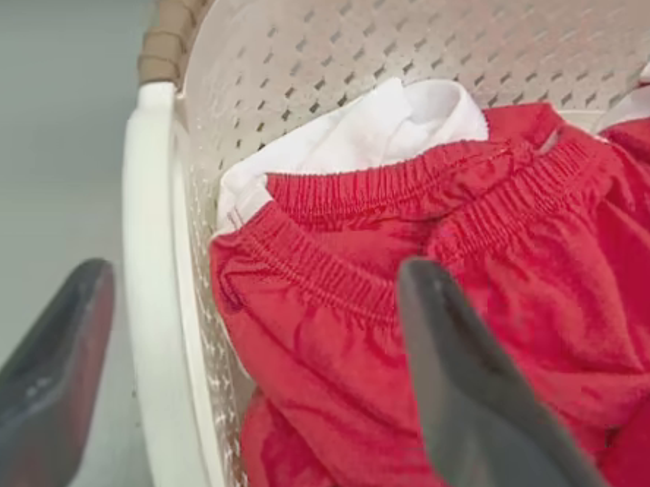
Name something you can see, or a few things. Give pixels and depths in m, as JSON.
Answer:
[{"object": "clothes", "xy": [634, 282], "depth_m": 0.270}]

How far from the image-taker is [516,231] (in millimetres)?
265

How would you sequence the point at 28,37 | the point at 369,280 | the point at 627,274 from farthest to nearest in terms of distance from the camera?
the point at 28,37
the point at 627,274
the point at 369,280

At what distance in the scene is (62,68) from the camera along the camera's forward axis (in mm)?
310

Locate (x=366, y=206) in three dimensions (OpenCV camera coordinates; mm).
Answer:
(15, -13, 271)

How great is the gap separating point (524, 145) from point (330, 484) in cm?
14.5

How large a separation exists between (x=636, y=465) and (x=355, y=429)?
4.09 inches

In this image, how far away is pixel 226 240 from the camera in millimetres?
247

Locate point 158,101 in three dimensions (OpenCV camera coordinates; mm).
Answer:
(-36, -31, 153)

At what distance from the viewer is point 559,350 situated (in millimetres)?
261

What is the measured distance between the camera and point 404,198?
0.897 ft

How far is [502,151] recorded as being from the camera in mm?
277

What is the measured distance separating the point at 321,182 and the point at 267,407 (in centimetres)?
8.5

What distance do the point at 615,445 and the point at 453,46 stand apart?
0.523 ft

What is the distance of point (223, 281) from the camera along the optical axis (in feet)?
0.80

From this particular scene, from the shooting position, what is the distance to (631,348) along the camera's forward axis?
10.13 inches

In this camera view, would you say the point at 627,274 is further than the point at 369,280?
Yes

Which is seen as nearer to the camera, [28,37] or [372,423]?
[372,423]
